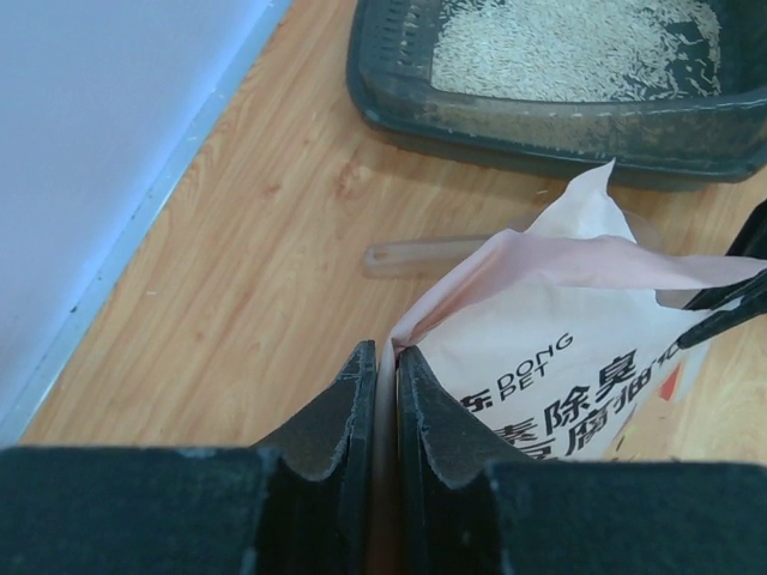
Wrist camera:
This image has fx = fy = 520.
Question: Suppose the photo fades out column by column, beginning on the right. Is the litter box at 686,143 gone before the middle of the picture?
A: yes B: no
Answer: A: yes

Question: A puck slides from the pale pink printed plastic bag at 541,330 horizontally toward the right border of the image. Will it go over the image's central vertical line?
A: yes B: no
Answer: B: no

